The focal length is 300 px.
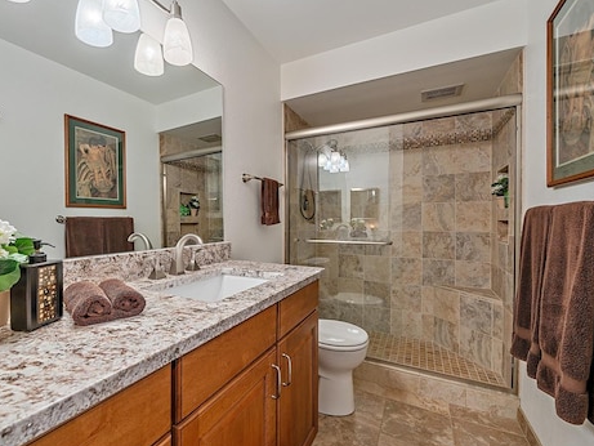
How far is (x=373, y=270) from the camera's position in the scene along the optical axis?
2.86 m

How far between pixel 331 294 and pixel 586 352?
6.40 feet

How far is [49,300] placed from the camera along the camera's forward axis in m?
0.62

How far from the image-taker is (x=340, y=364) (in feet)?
5.51

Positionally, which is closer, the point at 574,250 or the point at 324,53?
the point at 574,250

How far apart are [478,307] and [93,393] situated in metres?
2.50

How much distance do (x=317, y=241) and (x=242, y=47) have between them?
5.47ft

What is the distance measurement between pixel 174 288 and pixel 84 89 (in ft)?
2.60

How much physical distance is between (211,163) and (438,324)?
222 centimetres

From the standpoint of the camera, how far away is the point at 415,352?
2397 millimetres

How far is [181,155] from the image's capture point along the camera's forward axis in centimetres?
138

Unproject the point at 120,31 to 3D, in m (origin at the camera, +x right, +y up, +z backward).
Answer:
(-0.63, 0.68, -0.99)

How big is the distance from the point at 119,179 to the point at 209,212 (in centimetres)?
54

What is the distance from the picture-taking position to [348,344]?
1677 mm

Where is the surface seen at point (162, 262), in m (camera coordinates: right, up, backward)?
(-0.60, -0.17, -1.26)

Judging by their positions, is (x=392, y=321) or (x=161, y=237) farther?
(x=392, y=321)

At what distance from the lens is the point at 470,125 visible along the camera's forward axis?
101 inches

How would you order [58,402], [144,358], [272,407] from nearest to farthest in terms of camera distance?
1. [58,402]
2. [144,358]
3. [272,407]

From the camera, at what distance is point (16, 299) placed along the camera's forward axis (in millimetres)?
573

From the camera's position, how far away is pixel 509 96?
1.86m

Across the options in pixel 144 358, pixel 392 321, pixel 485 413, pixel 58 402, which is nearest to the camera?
pixel 58 402

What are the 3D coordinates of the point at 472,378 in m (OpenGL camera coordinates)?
(1.06, -0.96, -1.99)

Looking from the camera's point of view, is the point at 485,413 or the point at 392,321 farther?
the point at 392,321
